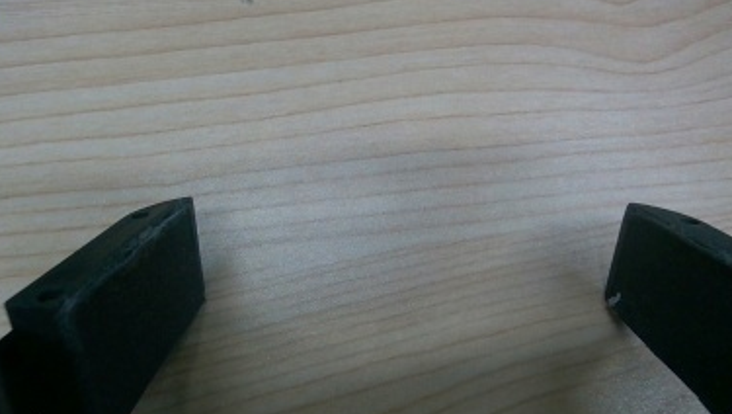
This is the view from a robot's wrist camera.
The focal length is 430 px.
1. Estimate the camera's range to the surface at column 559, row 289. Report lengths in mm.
about 109 mm
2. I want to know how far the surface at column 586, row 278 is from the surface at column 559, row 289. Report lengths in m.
about 0.009 m
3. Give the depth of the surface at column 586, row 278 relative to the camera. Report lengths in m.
about 0.111 m
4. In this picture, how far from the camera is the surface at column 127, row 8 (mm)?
about 139 mm
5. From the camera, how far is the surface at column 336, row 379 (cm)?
about 10.0 cm
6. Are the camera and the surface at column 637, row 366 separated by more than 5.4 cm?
yes
